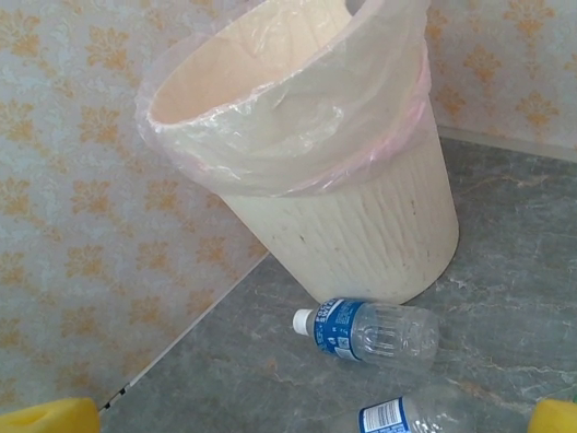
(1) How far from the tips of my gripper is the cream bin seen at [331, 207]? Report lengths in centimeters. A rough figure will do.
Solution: 30cm.
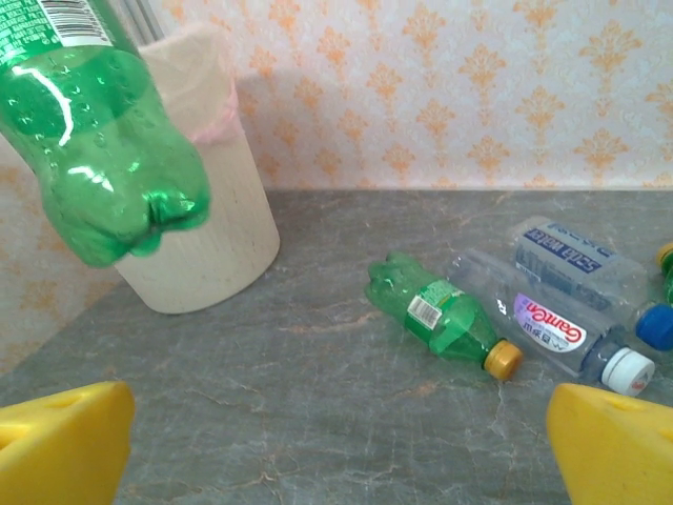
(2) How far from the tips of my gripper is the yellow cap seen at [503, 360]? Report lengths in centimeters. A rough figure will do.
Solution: 27cm.
